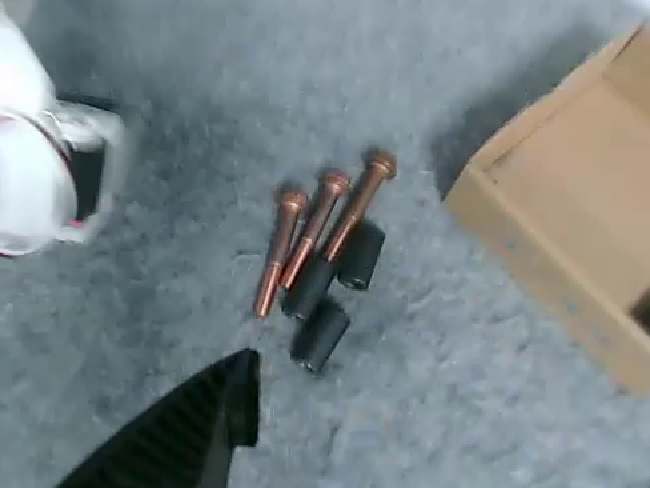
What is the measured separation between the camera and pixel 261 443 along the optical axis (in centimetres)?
30.0

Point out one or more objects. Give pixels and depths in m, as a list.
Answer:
- sleeves [321,331]: 0.310 m
- cardboard box [612,202]: 0.361 m

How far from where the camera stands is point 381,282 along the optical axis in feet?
1.095

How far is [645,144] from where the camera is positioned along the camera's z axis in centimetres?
37.7

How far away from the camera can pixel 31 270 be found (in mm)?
322

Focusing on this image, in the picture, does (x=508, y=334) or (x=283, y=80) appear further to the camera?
(x=283, y=80)

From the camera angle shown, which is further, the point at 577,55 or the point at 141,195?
the point at 577,55

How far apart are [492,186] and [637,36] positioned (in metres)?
0.140

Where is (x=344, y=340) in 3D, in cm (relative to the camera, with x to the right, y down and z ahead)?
(1.0, 5.2, 32.0)

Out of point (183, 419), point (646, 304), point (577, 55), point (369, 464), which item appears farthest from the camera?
point (577, 55)

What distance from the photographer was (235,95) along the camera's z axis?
1.210ft

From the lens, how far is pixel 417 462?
0.302 meters

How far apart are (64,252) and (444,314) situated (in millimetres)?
211

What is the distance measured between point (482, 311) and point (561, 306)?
1.56 inches

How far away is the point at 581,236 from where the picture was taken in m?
0.352

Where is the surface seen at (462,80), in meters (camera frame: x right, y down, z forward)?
(0.087, -0.103, 0.386)

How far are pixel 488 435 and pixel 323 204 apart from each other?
150 mm

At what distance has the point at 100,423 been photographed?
0.976 ft
